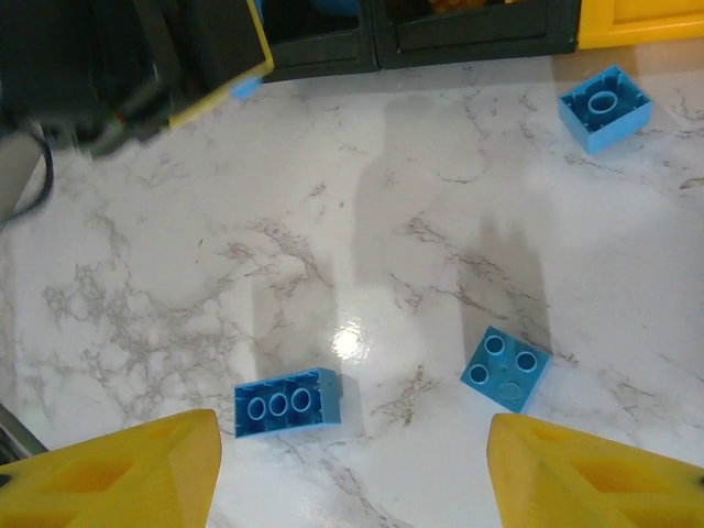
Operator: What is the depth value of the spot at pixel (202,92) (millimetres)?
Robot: about 171 mm
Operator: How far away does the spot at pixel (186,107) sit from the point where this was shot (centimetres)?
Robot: about 16.8 cm
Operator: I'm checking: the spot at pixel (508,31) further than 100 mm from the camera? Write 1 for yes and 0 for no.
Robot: 1
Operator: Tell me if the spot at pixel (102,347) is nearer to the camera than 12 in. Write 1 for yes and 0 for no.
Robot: 0
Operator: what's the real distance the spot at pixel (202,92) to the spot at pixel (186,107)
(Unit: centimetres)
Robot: about 0.9 cm
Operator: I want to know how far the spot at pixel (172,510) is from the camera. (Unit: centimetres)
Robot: about 7.1 cm
